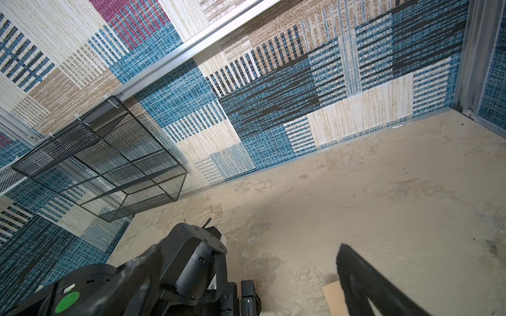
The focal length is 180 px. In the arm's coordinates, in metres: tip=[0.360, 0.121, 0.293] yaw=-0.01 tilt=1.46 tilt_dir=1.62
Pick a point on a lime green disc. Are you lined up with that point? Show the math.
Lime green disc: pixel (69, 300)
Where the gripper would land if it went straight down: below the image
Offset right in the image: about -0.169 m
Offset up in the image: about 0.011 m
Image right, in the arm's axes = (cos(yaw), sin(yaw)) = (cos(-0.01), sin(-0.01)) = (1.000, -0.010)
Image up, in the arm's axes = (-sin(yaw), cos(yaw)) = (0.010, 1.000)
Move = offset right * image right + offset up * image up = -0.169 * (1.000, -0.010) + 0.011 * (0.010, 1.000) = (-0.169, 0.013) m
Goal = tip + move = (0.360, 0.121) + (-0.169, 0.013) = (0.191, 0.134) m
Length of the move = sqrt((-0.169)^2 + 0.013^2) = 0.169 m
Lined up (within 0.02 m)? 0.169 >= 0.02, so no
